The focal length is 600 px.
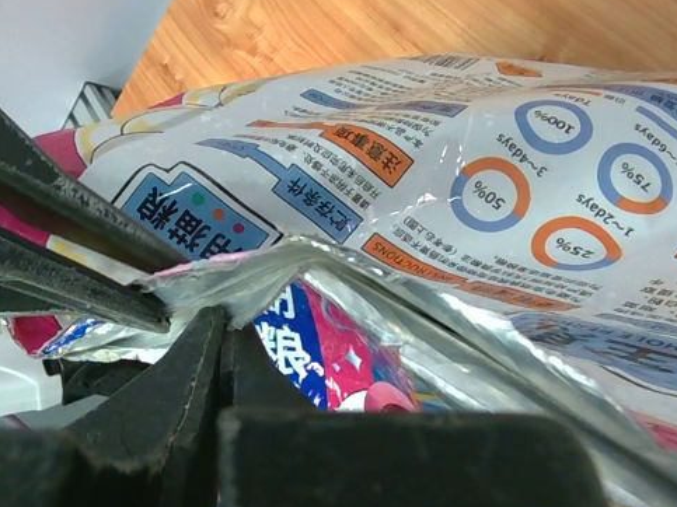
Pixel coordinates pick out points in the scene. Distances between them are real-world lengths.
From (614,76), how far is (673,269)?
13.0 centimetres

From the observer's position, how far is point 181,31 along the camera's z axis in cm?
54.3

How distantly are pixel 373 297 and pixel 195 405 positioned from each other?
0.065m

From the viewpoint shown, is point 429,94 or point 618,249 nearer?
point 618,249

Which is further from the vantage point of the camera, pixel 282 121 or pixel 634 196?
pixel 282 121

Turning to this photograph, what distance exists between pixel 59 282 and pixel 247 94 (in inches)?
5.15

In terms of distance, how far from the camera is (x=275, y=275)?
155mm

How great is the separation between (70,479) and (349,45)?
43.7cm

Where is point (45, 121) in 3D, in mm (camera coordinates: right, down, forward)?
(-328, -149, 633)

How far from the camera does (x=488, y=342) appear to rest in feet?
0.414

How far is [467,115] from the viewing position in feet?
0.678

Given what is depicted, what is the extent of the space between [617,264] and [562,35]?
0.721 feet

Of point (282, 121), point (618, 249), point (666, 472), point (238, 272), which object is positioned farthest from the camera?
point (282, 121)

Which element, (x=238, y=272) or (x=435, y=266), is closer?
(x=238, y=272)

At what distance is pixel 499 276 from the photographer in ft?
0.610

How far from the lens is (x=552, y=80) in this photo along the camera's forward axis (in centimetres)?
26.2

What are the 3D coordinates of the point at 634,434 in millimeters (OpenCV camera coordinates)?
(48, 30, 107)

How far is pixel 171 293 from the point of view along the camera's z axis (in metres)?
0.150

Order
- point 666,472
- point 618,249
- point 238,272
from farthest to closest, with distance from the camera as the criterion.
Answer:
point 618,249 → point 238,272 → point 666,472

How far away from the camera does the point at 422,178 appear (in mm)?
202

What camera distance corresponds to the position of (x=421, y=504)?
0.032 meters

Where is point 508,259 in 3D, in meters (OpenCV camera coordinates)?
(0.050, 0.002, 0.193)

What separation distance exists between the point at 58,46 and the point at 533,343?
595mm
